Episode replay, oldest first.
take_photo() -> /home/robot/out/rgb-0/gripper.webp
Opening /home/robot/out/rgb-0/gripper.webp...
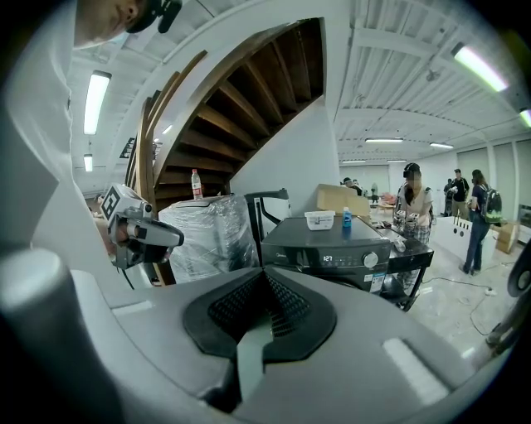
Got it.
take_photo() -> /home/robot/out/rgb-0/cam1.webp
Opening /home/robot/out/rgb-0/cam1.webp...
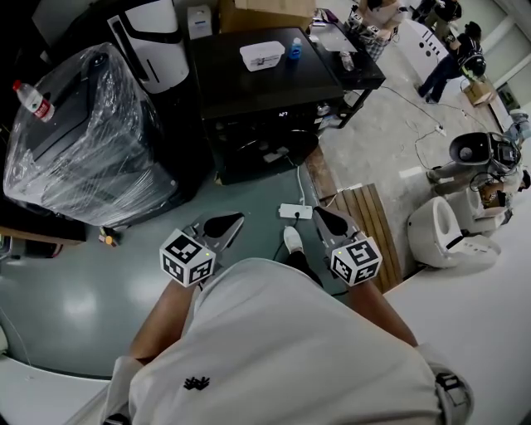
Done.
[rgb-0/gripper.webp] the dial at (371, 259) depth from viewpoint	15.4 inches.
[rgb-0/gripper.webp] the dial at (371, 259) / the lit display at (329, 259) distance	6.9 inches.
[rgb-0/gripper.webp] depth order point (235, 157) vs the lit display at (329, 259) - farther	Point (235, 157).
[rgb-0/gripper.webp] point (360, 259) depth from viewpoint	16.5 inches.
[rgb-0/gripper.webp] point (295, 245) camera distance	20.4 inches.
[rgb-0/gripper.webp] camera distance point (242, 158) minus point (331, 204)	28.1 inches.
